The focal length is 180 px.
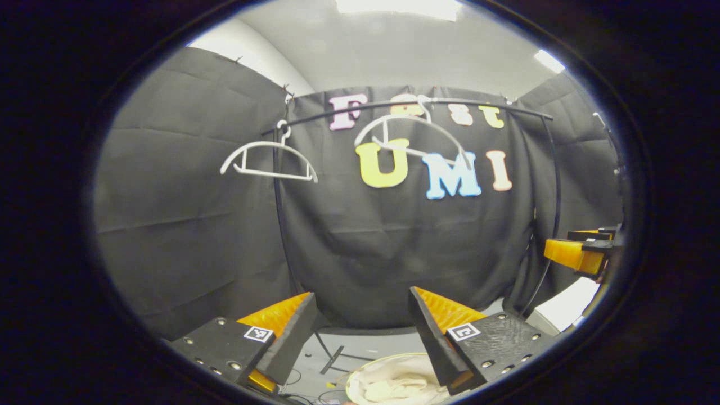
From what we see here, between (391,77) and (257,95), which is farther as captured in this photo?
(391,77)

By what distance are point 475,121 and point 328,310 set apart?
1.78 metres

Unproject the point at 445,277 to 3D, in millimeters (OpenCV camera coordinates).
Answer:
(517, 485, 906)

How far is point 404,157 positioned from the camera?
102.2 cm

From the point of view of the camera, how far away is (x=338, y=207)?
101.6 centimetres

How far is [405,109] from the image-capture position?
3.436 feet

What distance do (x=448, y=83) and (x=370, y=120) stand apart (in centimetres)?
223.3

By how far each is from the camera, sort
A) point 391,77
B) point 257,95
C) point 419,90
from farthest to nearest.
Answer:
point 391,77
point 419,90
point 257,95

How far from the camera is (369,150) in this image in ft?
3.48

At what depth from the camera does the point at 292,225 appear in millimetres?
1029

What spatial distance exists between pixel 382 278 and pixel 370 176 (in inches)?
26.41

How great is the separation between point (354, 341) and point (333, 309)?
0.32 m

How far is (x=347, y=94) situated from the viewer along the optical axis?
111.9 cm

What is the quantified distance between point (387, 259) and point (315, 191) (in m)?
0.61

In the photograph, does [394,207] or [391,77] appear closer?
[394,207]

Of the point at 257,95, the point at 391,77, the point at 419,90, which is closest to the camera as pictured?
the point at 257,95

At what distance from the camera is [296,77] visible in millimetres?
1871

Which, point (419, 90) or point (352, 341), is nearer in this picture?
point (352, 341)

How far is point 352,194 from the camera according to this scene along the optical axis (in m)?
1.02

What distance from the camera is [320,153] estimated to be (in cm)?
109.3

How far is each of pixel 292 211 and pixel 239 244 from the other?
1.319 ft

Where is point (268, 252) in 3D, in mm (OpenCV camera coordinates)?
(-521, 304, 902)

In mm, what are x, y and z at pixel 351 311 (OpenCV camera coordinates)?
(-50, 766, 961)
